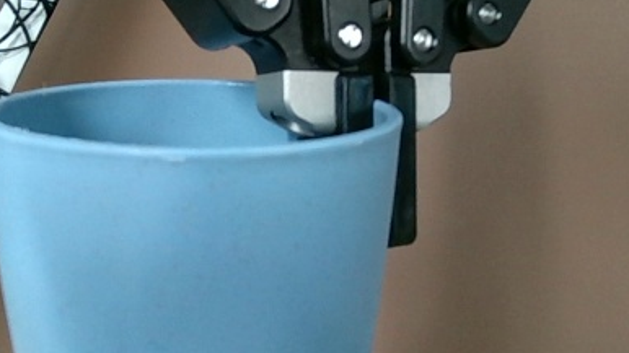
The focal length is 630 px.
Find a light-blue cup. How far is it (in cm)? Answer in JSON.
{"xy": [191, 251], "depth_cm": 9.6}
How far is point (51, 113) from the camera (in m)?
0.14
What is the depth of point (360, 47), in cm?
13.0
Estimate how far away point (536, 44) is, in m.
0.74
